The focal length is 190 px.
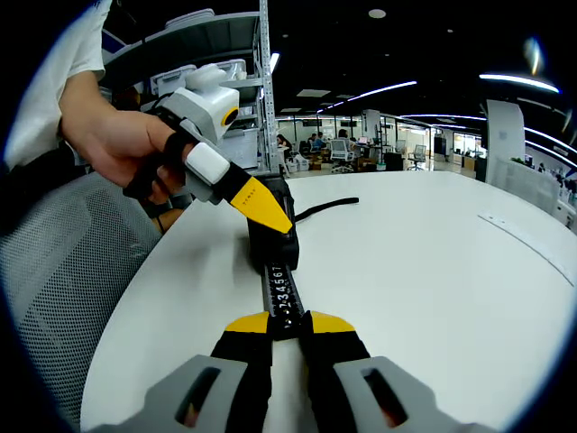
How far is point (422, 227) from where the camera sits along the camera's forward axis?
23.1cm

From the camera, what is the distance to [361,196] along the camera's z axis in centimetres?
38.3

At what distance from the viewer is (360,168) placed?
417.7 centimetres

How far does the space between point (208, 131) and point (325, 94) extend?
19.207 feet

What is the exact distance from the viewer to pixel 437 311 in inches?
4.13

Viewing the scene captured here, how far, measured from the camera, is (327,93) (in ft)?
14.95

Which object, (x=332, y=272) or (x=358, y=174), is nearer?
(x=332, y=272)

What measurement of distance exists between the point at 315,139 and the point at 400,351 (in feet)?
19.97

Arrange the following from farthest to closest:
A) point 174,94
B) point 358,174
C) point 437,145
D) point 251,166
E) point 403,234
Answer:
point 437,145 > point 251,166 > point 358,174 > point 403,234 > point 174,94

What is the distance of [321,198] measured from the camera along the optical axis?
15.03 inches

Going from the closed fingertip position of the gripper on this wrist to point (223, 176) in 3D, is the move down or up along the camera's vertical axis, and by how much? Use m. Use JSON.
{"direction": "up", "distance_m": 0.100}

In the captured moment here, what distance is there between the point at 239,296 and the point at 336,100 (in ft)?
21.09

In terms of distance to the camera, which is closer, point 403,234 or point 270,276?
point 270,276

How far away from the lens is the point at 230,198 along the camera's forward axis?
5.97 inches

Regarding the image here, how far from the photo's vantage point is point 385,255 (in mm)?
185

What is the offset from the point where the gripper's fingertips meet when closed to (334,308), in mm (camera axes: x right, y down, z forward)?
(28, 4, 6)

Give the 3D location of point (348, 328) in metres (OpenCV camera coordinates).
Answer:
(0.028, 0.052, 0.080)

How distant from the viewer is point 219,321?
12.5cm

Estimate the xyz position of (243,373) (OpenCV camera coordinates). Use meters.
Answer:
(-0.017, 0.053, 0.050)

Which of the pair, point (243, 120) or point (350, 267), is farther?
point (243, 120)

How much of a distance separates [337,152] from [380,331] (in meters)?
4.34

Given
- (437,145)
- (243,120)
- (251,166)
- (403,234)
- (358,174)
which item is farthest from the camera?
(437,145)

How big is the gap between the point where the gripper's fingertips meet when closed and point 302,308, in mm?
11

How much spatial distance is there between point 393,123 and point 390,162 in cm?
233.3

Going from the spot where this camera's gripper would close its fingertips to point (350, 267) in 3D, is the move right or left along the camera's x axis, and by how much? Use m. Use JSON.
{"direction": "right", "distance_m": 0.053}

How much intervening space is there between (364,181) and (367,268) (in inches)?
15.34

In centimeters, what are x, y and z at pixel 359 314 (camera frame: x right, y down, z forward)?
(5.0, 6.8, 12.3)
